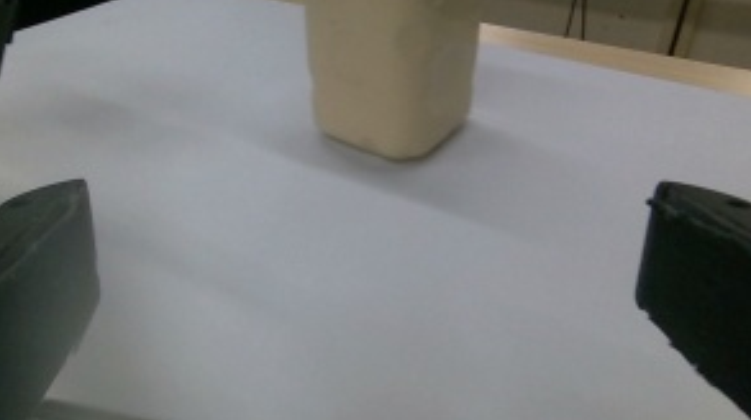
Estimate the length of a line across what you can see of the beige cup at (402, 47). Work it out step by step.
Actual span ≈ 9.4 cm
Endpoints: (308, 47), (475, 47)
Apparent span = 475 − 308 = 167 px
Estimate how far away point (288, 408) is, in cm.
19.7
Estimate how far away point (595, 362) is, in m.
0.204
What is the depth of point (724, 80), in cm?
43.5
